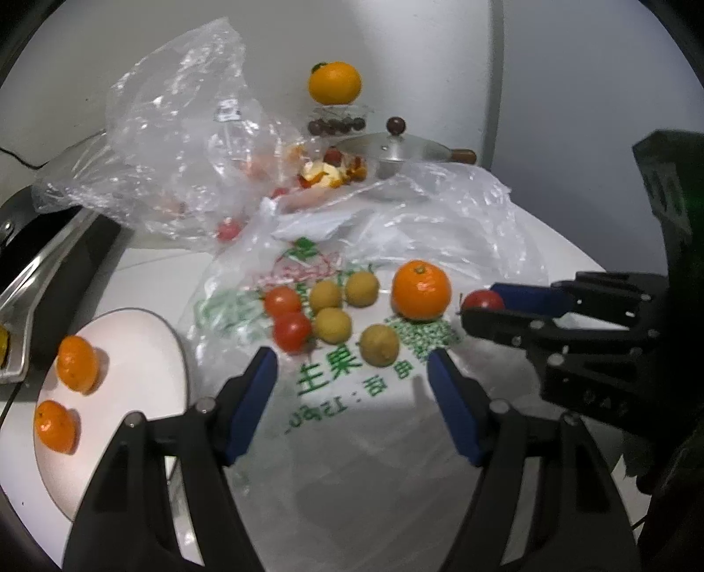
Q1. What are the camera-frame x, y, z coordinates of the smooth orange mandarin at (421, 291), in centimeters? The axes are x right, y down, z forward.
A1. 4.9, 0.5, 17.8

